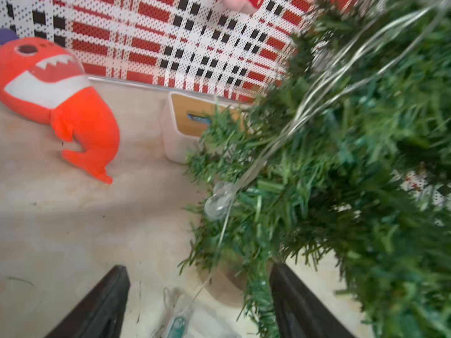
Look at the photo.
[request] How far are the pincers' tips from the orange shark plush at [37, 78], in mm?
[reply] 294 millimetres
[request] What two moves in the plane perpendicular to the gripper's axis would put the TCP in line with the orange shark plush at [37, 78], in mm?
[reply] 199 millimetres to the left, 50 millimetres up
